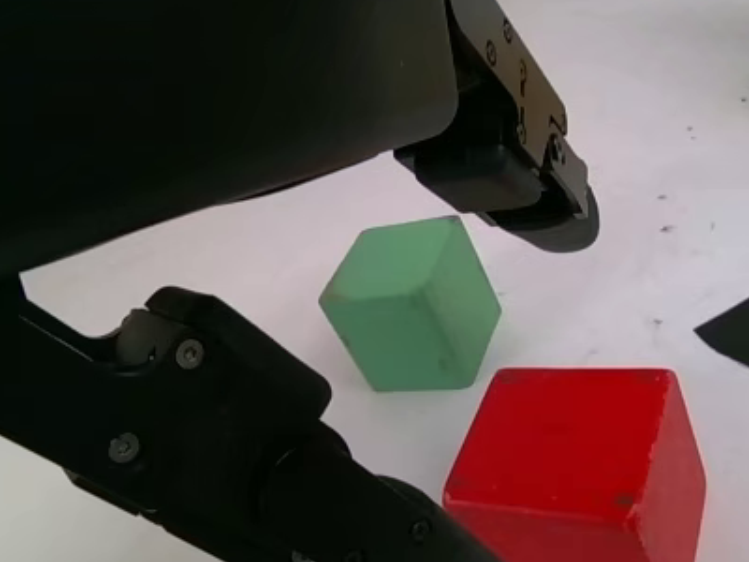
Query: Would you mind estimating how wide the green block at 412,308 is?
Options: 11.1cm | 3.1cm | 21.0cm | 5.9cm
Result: 5.9cm
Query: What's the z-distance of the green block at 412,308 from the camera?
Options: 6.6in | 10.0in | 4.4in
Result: 10.0in
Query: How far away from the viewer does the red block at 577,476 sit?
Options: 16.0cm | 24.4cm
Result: 16.0cm
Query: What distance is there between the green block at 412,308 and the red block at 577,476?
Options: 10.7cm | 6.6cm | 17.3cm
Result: 10.7cm
